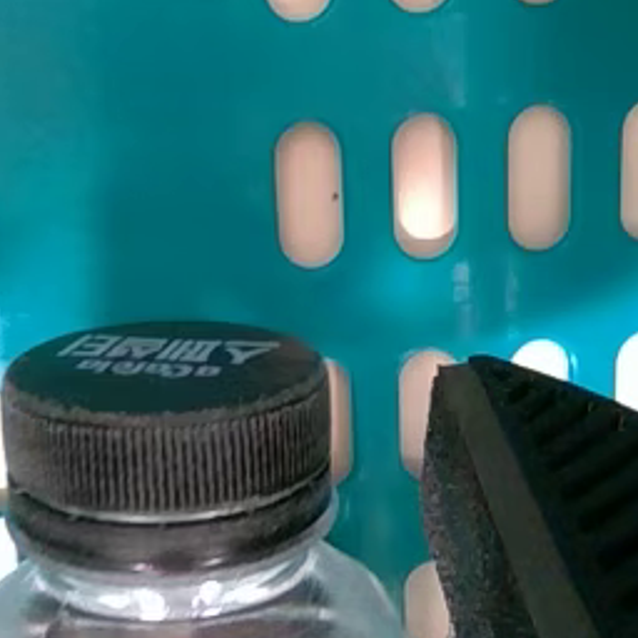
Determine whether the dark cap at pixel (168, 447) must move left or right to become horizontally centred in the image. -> right
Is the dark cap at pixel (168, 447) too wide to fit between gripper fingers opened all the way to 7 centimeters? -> no
